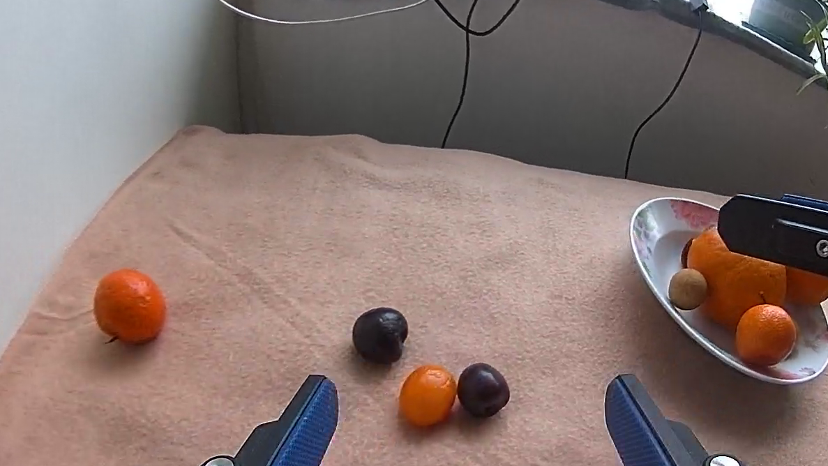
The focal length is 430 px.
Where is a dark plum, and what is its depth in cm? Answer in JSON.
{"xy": [482, 389], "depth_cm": 17.9}
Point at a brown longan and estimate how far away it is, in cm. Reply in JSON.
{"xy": [688, 288], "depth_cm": 22.5}
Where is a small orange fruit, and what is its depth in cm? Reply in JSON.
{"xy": [426, 396], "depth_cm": 17.3}
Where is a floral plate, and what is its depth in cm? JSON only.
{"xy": [648, 229], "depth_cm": 28.3}
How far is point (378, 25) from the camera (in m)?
0.403
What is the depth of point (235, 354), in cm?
18.2
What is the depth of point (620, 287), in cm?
26.6
